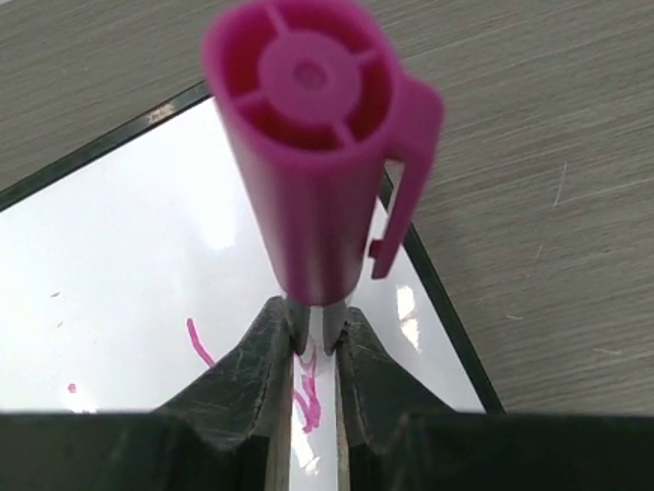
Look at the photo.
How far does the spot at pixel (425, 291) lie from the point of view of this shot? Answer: 18.1 centimeters
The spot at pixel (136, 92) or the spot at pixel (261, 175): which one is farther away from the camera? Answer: The spot at pixel (136, 92)
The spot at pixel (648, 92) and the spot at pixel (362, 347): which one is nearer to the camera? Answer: The spot at pixel (362, 347)
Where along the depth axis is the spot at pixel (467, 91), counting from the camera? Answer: 36.3 centimeters
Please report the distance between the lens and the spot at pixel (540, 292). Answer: 30.9 centimeters
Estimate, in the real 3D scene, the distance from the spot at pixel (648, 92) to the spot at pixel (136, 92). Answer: 34.5 centimeters
